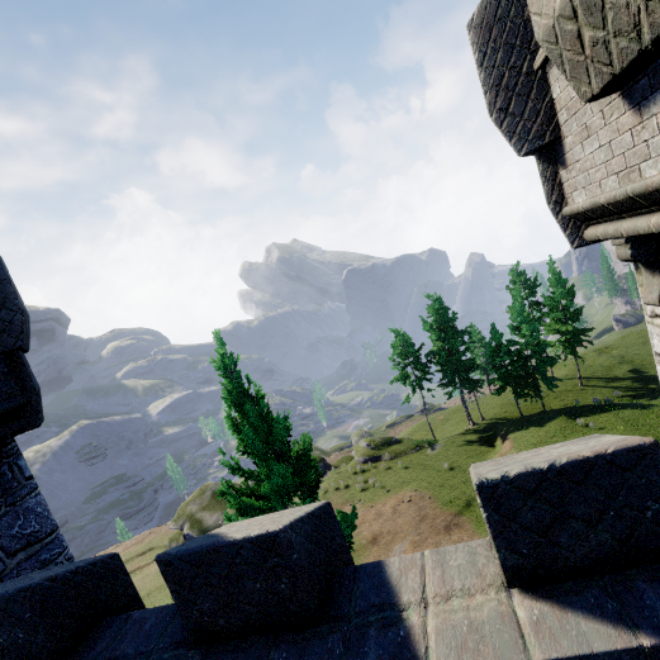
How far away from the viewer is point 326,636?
3365mm

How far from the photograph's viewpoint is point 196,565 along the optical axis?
3668 millimetres

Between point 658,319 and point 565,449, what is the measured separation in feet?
8.31

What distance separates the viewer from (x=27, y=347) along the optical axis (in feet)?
25.4

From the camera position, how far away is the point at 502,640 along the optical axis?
9.02ft

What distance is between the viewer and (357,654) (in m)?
3.08

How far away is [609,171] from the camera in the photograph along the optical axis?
394cm

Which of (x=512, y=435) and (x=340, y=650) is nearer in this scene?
(x=340, y=650)

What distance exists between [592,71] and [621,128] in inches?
27.4

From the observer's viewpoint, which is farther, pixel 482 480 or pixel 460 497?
pixel 460 497

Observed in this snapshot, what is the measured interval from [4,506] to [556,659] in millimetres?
8023

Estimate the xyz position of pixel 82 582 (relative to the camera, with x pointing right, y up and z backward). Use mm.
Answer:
(-2878, -2976, -4789)

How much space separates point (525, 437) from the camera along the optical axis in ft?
97.4

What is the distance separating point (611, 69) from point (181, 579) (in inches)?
218

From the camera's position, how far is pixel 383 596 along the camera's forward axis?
11.7 ft

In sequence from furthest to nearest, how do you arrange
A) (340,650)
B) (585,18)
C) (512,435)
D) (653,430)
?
(512,435), (653,430), (340,650), (585,18)

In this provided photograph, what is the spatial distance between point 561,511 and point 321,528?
232cm

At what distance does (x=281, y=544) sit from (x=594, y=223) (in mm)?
5002

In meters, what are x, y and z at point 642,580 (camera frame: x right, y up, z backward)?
(2.32, -1.86, -2.78)

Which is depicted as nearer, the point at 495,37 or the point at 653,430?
the point at 495,37

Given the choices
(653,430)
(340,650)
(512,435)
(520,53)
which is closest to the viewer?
(340,650)

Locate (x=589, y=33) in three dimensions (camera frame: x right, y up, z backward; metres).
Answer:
(1.90, 2.15, -2.96)

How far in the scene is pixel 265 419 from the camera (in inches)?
417
